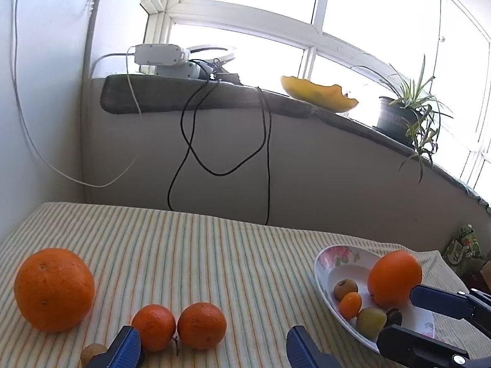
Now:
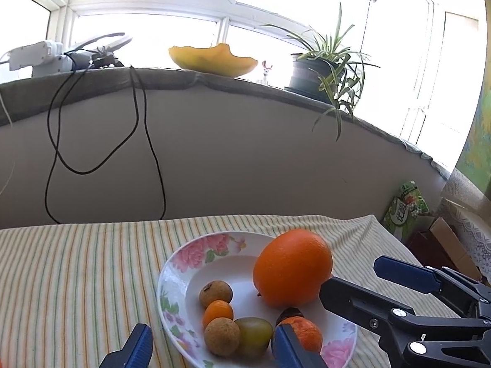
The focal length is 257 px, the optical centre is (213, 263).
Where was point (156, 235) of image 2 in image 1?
[287, 239]
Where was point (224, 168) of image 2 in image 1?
[323, 193]
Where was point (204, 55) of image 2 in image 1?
[320, 92]
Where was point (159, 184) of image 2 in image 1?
[268, 197]
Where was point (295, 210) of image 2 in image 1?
[372, 239]
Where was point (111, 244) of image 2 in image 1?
[253, 239]
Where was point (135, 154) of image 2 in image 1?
[255, 166]
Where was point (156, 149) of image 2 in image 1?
[271, 166]
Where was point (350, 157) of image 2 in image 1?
[422, 197]
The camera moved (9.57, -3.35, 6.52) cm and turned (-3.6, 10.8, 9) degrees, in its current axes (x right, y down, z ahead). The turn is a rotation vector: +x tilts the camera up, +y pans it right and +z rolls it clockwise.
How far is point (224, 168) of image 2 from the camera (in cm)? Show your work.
Same point in image 1: (323, 193)
Lens distortion: too large to triangulate
Estimated depth ≈ 49.3 cm
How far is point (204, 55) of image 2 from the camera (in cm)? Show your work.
Same point in image 1: (320, 92)
Lens distortion: too large to triangulate
Estimated depth ≈ 33.6 cm
